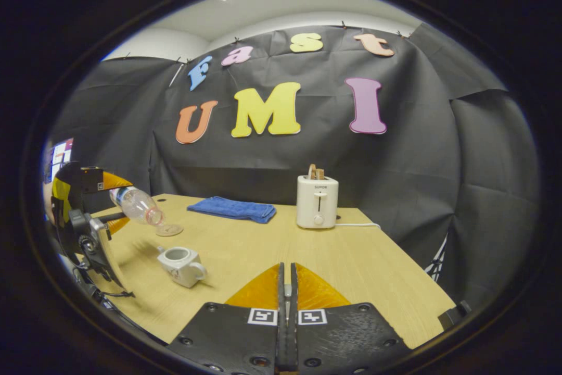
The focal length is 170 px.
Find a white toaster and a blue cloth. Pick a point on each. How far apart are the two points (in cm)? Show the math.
White toaster: at (317, 190), depth ≈ 48.6 cm
Blue cloth: at (216, 206), depth ≈ 63.8 cm
Difference in the image plane ≈ 39.5 cm
Depth difference = 63.8 − 48.6 = 15.2 cm
Total distance = √(difference in the image plane² + depth difference²) = √(39.5² + 15.2²) = 42.3 cm
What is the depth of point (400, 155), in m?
0.570
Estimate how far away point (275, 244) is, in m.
0.408
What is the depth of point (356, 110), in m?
0.575
